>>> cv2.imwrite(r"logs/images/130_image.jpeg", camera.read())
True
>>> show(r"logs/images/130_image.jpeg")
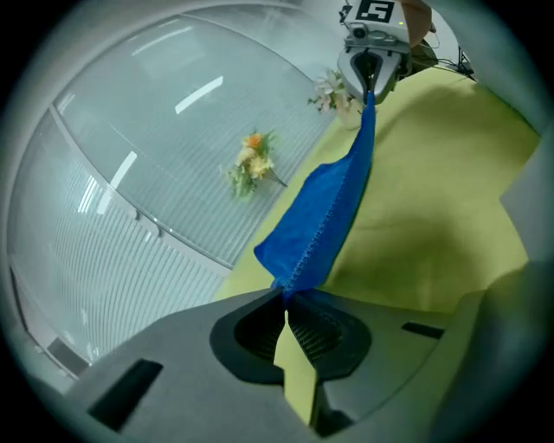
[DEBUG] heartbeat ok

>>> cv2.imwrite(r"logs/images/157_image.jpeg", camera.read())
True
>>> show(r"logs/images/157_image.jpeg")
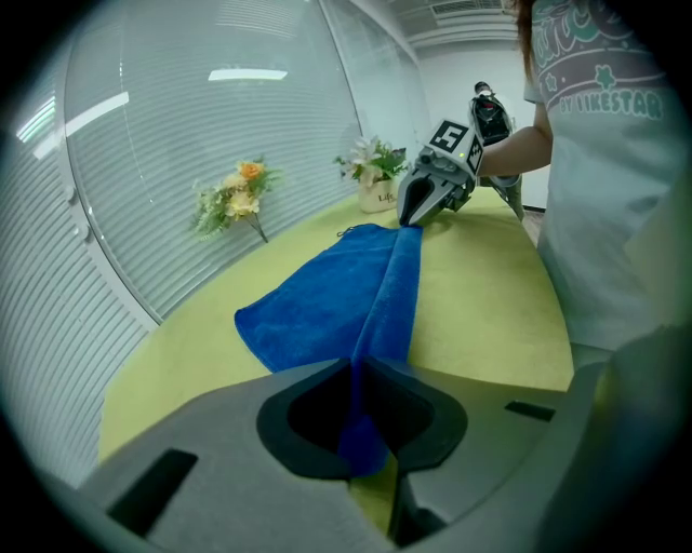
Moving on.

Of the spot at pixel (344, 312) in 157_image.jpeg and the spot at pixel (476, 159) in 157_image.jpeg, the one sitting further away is the spot at pixel (476, 159) in 157_image.jpeg.
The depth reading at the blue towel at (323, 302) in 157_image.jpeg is 18.4 cm.
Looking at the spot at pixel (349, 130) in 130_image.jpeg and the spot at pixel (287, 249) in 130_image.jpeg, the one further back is the spot at pixel (349, 130) in 130_image.jpeg.
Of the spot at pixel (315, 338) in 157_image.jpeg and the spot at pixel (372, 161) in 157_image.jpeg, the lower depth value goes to the spot at pixel (315, 338) in 157_image.jpeg.
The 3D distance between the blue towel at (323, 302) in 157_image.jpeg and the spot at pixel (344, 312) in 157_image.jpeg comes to 3.1 cm.
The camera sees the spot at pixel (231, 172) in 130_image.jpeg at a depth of 39.7 cm.
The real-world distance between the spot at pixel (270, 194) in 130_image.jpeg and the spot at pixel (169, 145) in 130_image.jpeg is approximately 41.2 cm.
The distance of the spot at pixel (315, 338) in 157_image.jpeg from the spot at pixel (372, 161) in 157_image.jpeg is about 37.5 cm.
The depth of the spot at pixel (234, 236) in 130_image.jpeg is 45.0 cm.
